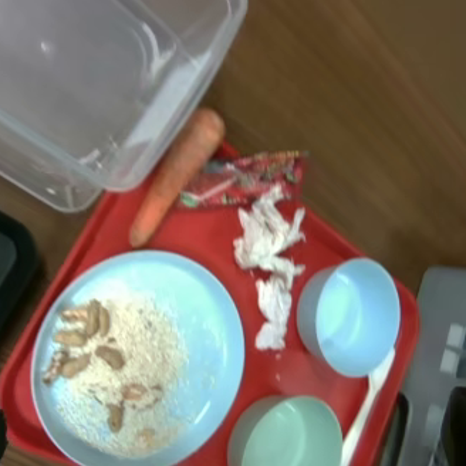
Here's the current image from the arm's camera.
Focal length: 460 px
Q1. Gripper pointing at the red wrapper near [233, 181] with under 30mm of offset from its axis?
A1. Nope.

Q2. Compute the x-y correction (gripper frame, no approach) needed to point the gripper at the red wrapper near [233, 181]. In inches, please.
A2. The sideways and vertical offset from the gripper's axis to the red wrapper near [233, 181] is 0.3in right and 2.4in down.

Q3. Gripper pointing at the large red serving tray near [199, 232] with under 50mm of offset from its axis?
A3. Nope.

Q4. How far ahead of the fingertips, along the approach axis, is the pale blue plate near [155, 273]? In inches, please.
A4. Approx. 10.8in.

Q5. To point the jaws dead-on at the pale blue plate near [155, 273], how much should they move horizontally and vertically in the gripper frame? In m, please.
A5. To center the pale blue plate near [155, 273] on the tool axis, the gripper moves 0.059m left and 0.121m down.

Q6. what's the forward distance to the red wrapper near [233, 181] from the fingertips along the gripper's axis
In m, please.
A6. About 0.342m along the axis.

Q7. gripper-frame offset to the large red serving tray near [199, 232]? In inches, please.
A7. The gripper should go 0.9in left, 4.0in down and 12.6in forward.

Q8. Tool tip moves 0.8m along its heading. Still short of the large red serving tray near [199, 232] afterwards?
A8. Nope.

